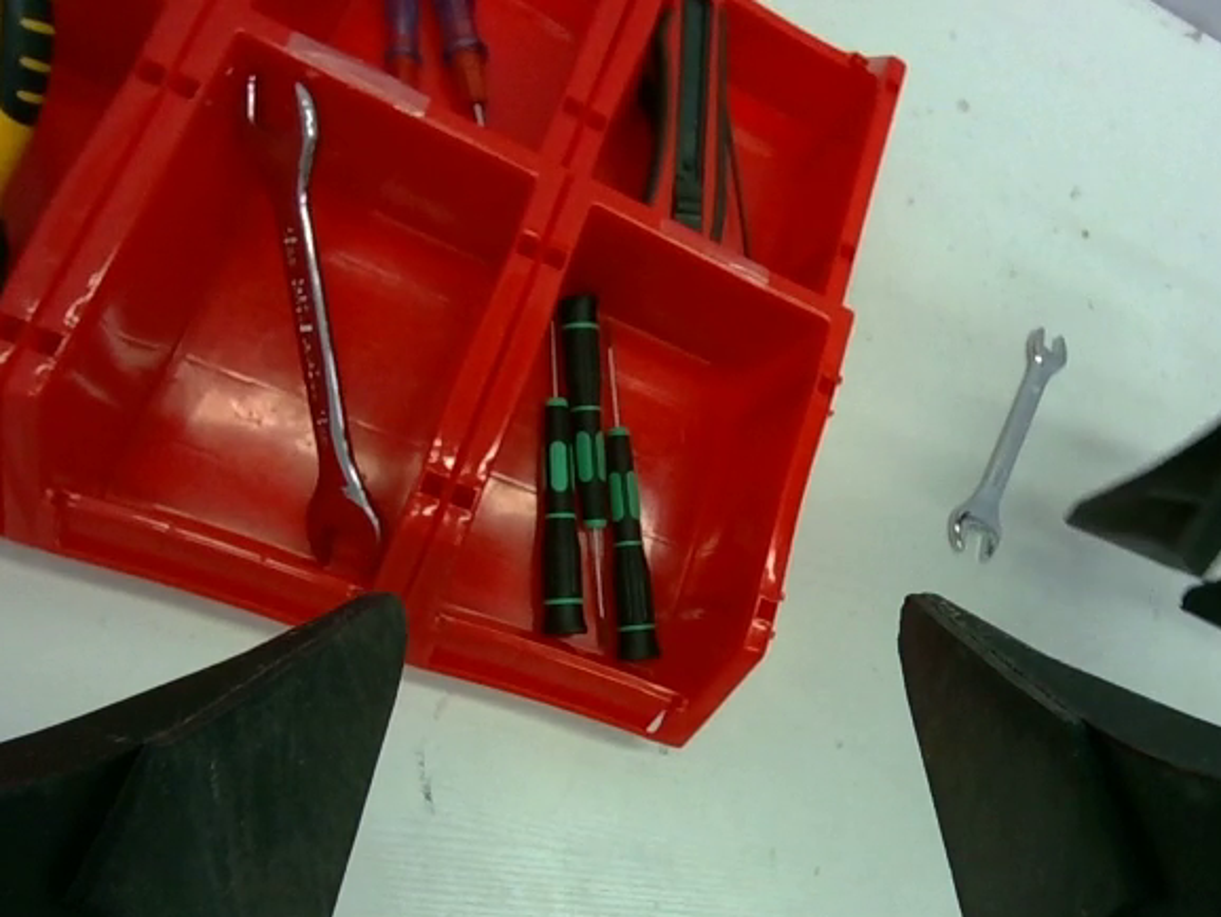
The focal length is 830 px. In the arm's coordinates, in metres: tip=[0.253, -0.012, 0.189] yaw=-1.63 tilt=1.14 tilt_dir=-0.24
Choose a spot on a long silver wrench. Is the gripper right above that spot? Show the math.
Long silver wrench: pixel (317, 317)
Where the gripper would land: (506, 656)
Gap right in the image ≈ -0.072 m
Gap up in the image ≈ 0.114 m
Image right, in the arm's axes = (cos(yaw), sin(yaw)) = (cos(-1.63), sin(-1.63)) = (-0.059, -0.998)
Image up, in the arm's axes = (-sin(yaw), cos(yaw)) = (0.998, -0.059)
Move = gap right × image right + gap up × image up = -0.072 × (-0.059, -0.998) + 0.114 × (0.998, -0.059) = (0.118, 0.065) m
Target = tip + move = (0.253, -0.012) + (0.118, 0.065) = (0.371, 0.053) m
Length of the move = √(0.118² + 0.065²) = 0.135 m
Lined up (within 0.02 m)? 0.135 ≥ 0.02, so no
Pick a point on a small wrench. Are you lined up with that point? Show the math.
Small wrench: pixel (1006, 444)
Where the gripper would land: (506, 656)
Gap right in the image ≈ 0.266 m
Gap up in the image ≈ 0.119 m
Image right, in the arm's axes = (cos(yaw), sin(yaw)) = (cos(-1.63), sin(-1.63)) = (-0.059, -0.998)
Image up, in the arm's axes = (-sin(yaw), cos(yaw)) = (0.998, -0.059)
Move = gap right × image right + gap up × image up = 0.266 × (-0.059, -0.998) + 0.119 × (0.998, -0.059) = (0.103, -0.272) m
Target = tip + move = (0.253, -0.012) + (0.103, -0.272) = (0.356, -0.284) m
Length of the move = √(0.103² + (-0.272)²) = 0.291 m
Lined up (within 0.02 m)? 0.291 ≥ 0.02, so no
